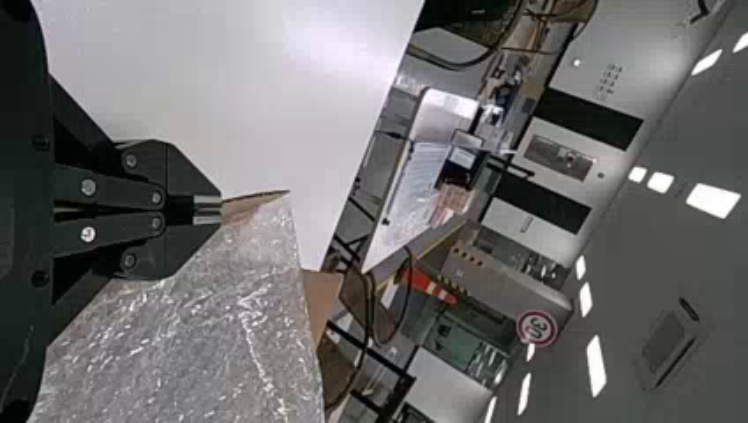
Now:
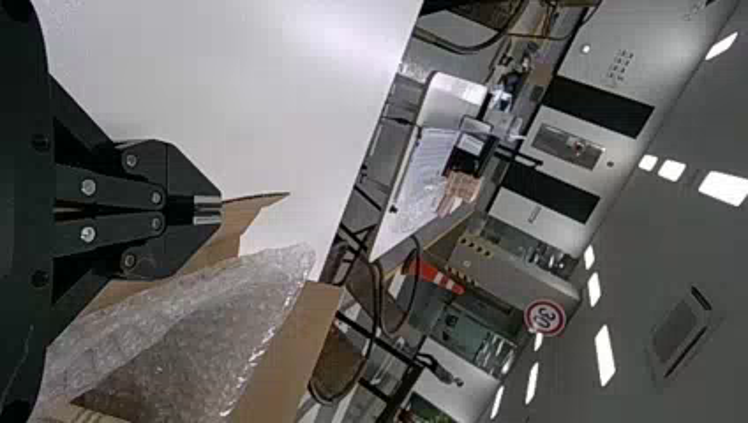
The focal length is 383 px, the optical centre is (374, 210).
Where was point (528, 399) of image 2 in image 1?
[520, 410]
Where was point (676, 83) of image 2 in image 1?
[664, 97]
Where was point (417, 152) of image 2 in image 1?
[409, 166]
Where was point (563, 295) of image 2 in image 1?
[555, 305]
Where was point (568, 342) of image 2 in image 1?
[560, 353]
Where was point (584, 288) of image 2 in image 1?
[576, 298]
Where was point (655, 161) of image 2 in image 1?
[644, 173]
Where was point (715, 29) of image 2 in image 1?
[700, 46]
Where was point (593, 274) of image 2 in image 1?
[585, 284]
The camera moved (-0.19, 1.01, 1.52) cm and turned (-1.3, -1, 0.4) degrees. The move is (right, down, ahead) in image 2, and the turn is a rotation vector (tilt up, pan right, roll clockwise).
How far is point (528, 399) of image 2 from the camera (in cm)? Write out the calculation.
Same point in image 1: (520, 410)
Lens distortion: small
Without the rotation = (520, 410) rotated by (1.3, 1, -0.4) degrees = (527, 399)
Disparity in x = 527 - 528 = -1 px, too small to triangulate
Depth by eye ≈ 707.7 cm
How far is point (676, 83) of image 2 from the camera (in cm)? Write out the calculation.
Same point in image 1: (664, 97)
Lens distortion: small
Without the rotation = (664, 97) rotated by (1.3, 1, -0.4) degrees = (676, 84)
Disparity in y = 84 - 83 = 1 px, too small to triangulate
Depth by eye ≈ 797.3 cm
